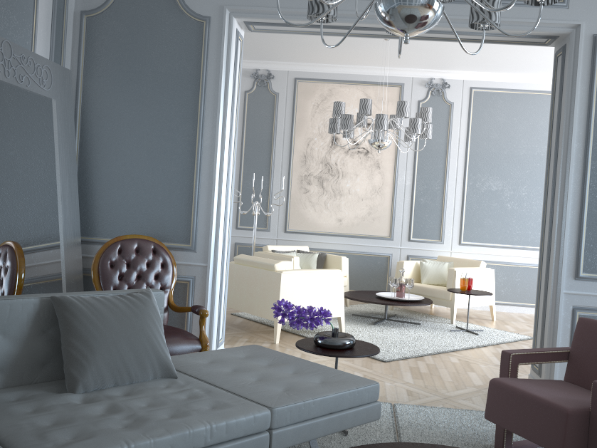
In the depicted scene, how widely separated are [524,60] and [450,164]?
142 cm

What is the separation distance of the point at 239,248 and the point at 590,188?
15.2 feet

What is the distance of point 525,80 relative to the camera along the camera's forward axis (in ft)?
23.6

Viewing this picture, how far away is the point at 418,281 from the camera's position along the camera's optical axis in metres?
6.90

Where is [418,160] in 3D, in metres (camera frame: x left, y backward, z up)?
(-1.41, -7.35, 0.74)

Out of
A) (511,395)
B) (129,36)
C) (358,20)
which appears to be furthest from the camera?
(129,36)

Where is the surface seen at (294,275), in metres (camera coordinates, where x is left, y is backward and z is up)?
(0.03, -4.96, -0.41)

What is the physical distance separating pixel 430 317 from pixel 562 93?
3.26 meters

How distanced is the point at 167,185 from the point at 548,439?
8.42 feet

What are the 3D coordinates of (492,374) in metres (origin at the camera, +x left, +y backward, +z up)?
(-1.33, -4.29, -1.03)

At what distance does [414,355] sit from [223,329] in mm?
1486

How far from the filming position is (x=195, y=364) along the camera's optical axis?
268cm

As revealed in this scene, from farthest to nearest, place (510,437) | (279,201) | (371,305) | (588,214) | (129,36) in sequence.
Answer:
1. (279,201)
2. (371,305)
3. (129,36)
4. (588,214)
5. (510,437)

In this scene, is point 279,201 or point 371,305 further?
point 279,201

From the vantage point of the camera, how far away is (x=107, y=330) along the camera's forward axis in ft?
7.50

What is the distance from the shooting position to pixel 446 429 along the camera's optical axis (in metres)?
3.09

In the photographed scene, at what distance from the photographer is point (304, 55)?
276 inches

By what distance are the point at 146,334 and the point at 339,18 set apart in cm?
233

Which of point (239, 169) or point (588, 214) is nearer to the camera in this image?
point (588, 214)

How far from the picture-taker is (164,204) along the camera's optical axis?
393 centimetres

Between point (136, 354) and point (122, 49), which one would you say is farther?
point (122, 49)

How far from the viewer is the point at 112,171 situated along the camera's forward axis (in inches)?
156

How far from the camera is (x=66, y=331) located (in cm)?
224
